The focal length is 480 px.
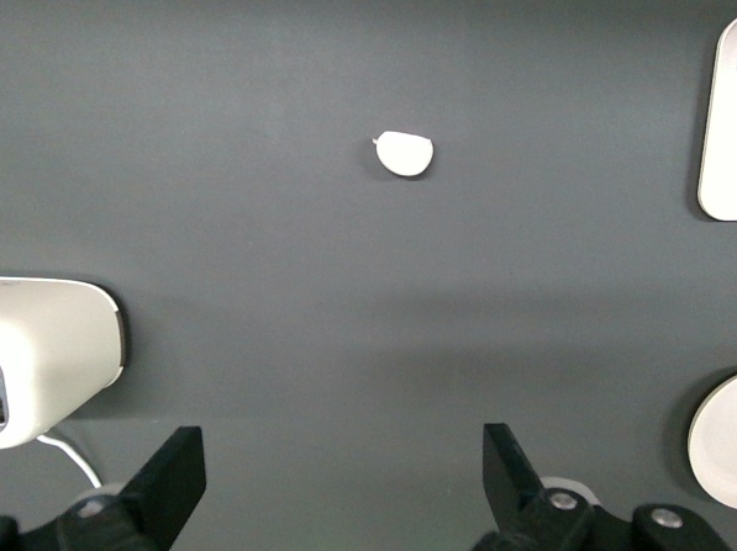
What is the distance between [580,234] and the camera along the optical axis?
0.550 m

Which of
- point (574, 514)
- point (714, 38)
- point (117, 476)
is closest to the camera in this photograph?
point (574, 514)

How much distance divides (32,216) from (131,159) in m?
0.138

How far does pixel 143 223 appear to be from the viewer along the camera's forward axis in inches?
21.88

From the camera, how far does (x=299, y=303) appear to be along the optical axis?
1.879 ft

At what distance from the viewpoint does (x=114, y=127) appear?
53.4 centimetres

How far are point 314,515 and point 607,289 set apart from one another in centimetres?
47.4

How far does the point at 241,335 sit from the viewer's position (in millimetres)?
583

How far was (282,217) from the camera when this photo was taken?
0.552 meters

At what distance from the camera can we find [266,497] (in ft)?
2.060

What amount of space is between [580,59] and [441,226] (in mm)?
233

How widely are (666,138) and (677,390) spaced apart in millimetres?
309

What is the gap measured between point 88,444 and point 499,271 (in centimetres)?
56.4

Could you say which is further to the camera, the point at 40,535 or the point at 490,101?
the point at 490,101

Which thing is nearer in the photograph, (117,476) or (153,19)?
(153,19)

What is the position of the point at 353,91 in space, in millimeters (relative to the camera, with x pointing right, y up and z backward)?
(-16, 201, -523)

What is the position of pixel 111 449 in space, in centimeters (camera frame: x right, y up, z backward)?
(-33.1, -22.5, -61.7)

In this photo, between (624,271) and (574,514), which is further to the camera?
(624,271)

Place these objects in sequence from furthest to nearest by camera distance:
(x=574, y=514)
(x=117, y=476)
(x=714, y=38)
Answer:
(x=117, y=476) > (x=714, y=38) > (x=574, y=514)

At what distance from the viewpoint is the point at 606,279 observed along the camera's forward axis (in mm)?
561

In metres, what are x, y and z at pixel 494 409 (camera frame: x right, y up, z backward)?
(0.158, -0.169, -0.597)

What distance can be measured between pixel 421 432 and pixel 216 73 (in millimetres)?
487

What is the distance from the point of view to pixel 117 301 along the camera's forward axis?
576 millimetres
